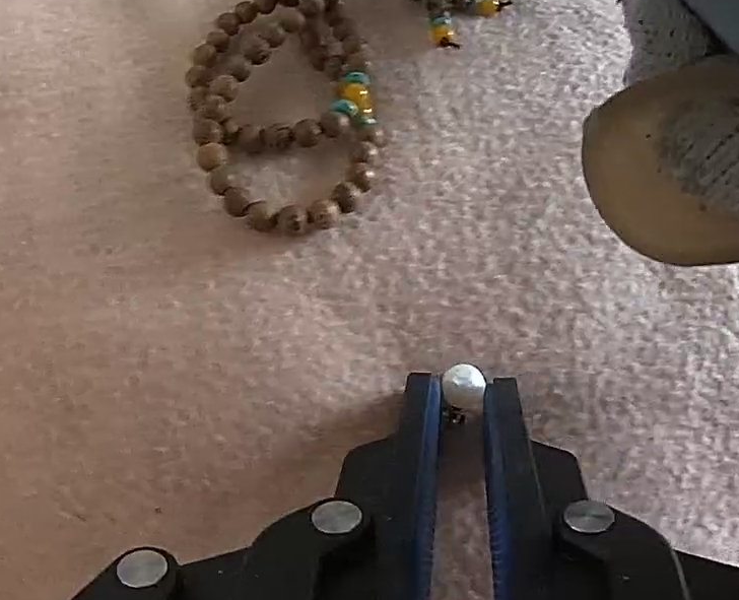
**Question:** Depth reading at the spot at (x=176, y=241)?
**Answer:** 13.2 cm

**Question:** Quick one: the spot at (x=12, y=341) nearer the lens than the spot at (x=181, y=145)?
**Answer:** Yes

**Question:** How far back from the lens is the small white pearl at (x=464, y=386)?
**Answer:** 12.0 cm

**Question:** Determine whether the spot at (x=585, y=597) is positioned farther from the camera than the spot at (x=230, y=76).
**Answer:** No

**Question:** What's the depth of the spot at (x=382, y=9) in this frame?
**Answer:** 16.5 cm

